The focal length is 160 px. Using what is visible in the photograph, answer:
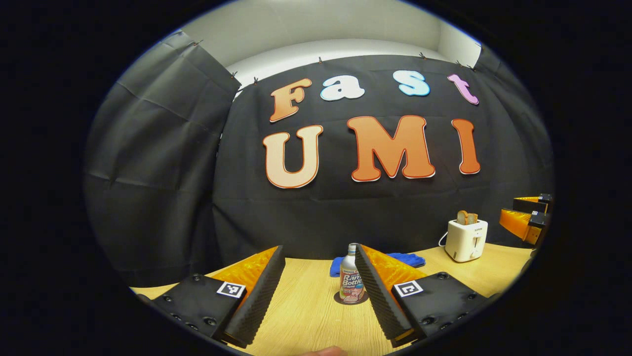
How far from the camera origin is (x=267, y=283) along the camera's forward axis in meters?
0.08

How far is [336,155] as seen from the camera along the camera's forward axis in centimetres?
67.7

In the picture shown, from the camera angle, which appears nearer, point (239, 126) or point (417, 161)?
point (417, 161)

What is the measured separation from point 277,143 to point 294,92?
18.09 inches

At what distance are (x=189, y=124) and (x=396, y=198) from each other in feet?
3.73

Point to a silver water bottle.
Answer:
[349, 276]

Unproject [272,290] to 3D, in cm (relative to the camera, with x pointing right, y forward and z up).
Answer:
(-3.3, 8.8, -9.3)

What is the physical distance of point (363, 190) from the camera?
0.63 meters

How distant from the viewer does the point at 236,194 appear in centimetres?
74.2

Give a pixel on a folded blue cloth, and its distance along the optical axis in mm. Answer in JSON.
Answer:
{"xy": [402, 257], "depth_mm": 490}

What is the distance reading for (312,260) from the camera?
63.5 centimetres

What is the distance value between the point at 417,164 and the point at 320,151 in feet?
1.47

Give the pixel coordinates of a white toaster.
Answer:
[466, 239]

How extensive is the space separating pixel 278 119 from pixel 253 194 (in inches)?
19.91

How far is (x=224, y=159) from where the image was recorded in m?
0.81

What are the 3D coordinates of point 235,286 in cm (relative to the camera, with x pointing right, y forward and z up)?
(-4.7, 6.3, -6.9)

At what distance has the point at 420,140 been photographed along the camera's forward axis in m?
0.59

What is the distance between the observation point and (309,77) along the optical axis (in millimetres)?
891

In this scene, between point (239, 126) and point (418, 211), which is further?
point (239, 126)

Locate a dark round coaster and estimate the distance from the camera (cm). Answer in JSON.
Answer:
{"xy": [338, 300], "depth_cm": 30.5}
